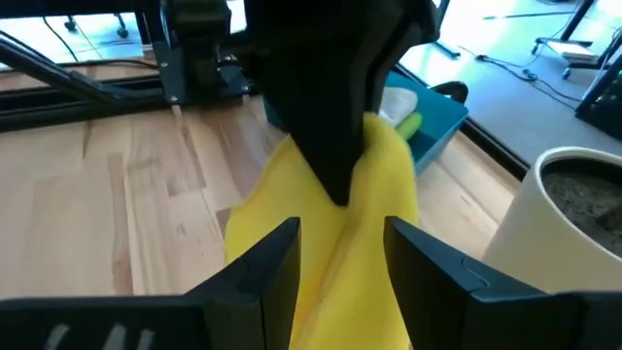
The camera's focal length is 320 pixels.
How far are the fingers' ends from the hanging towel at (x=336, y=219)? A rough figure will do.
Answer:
~3 cm
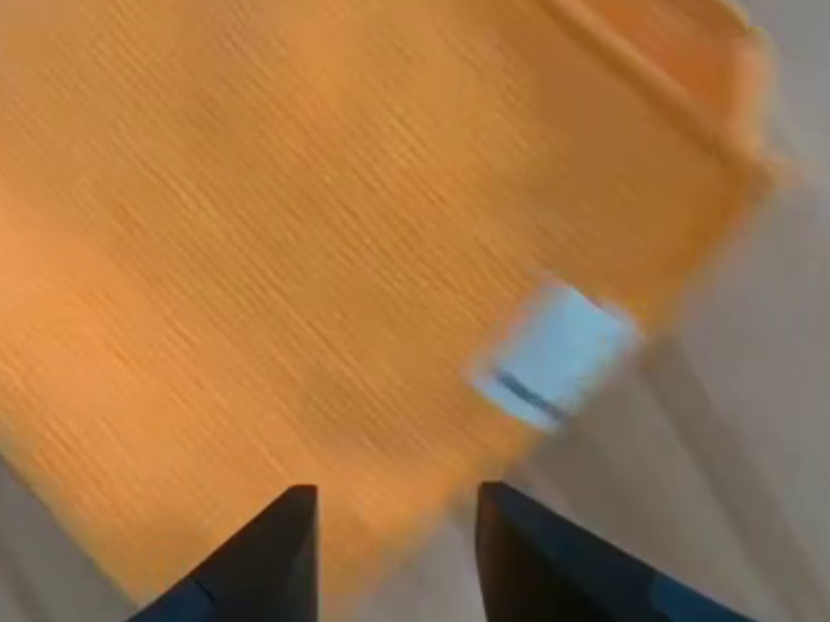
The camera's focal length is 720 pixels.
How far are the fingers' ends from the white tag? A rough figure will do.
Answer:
~5 cm
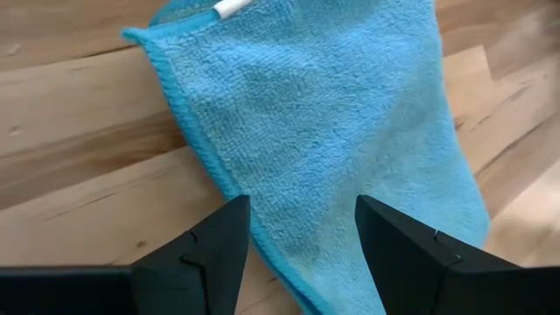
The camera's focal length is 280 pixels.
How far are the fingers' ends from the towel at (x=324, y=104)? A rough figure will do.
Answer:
~5 cm
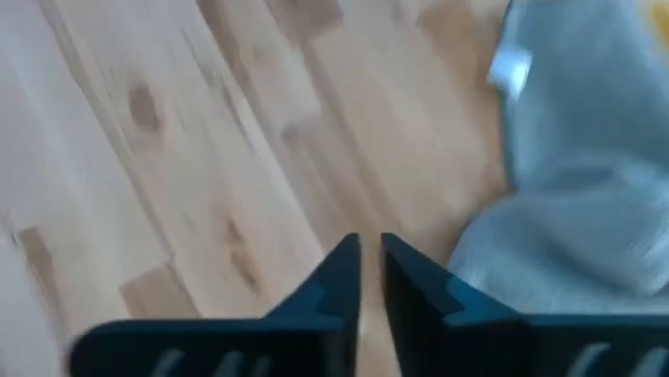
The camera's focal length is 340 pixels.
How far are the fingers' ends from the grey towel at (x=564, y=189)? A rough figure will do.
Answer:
~17 cm
